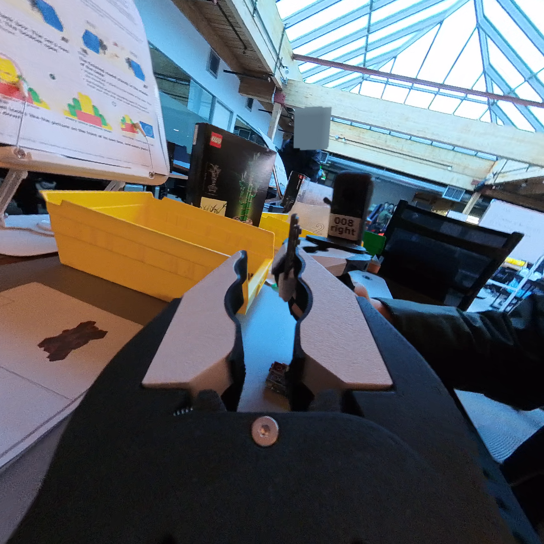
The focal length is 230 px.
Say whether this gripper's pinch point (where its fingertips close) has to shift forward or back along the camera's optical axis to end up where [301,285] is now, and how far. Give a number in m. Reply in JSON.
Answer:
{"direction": "back", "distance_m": 0.050}

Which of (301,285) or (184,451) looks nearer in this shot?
(184,451)

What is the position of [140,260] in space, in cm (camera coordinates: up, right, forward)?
(1.5, -17.4, 30.2)

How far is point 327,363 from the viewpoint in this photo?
68mm

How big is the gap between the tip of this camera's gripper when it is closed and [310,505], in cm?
12.6

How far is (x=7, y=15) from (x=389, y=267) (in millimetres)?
1272

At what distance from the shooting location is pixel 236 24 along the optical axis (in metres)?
4.402

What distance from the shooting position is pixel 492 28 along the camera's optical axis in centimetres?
430.9

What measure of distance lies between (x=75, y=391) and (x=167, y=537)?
0.209 meters

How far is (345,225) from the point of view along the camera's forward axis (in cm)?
29.0

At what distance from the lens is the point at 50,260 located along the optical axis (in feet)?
1.089

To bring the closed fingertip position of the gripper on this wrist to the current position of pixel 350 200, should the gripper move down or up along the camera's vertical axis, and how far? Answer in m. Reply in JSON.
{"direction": "up", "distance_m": 0.071}

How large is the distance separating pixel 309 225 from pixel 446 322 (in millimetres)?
517

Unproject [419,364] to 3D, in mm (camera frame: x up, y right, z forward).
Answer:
(-28, 44, 68)

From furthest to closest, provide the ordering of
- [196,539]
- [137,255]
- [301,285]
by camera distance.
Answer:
1. [137,255]
2. [301,285]
3. [196,539]

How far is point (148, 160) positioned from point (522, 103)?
6.896 m

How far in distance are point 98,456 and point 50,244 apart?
0.459 m

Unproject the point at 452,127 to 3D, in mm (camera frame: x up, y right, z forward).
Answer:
(3043, 3806, 4802)

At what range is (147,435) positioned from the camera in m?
0.049

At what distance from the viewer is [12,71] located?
0.273 metres

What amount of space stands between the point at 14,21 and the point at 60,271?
0.302 m

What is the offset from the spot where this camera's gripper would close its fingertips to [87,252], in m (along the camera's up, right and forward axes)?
(0.012, -0.254, 0.162)

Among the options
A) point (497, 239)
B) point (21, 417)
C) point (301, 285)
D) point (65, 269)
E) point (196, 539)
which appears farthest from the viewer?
point (497, 239)

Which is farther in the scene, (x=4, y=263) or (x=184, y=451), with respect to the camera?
(x=4, y=263)

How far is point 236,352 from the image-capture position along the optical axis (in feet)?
0.239

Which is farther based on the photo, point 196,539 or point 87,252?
point 87,252

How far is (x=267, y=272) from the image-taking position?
1.414 ft
